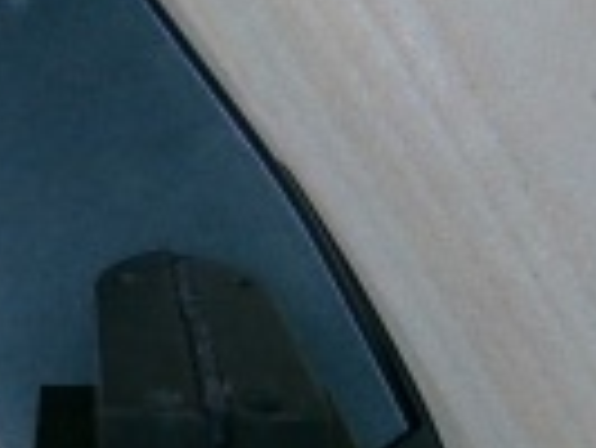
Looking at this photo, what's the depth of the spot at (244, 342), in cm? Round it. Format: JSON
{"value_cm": 9}
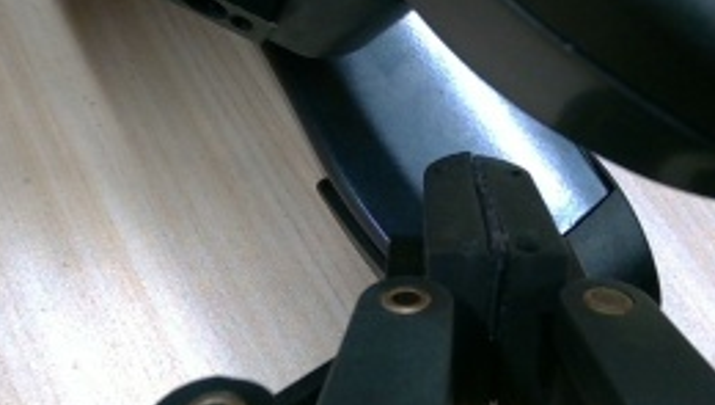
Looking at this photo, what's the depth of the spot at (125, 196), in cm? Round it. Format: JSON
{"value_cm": 13}
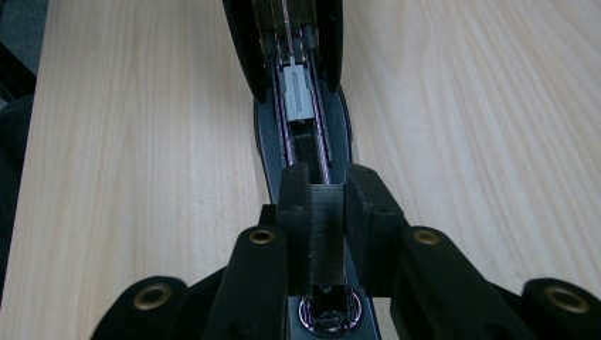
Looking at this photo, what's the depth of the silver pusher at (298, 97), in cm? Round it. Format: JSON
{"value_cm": 14}
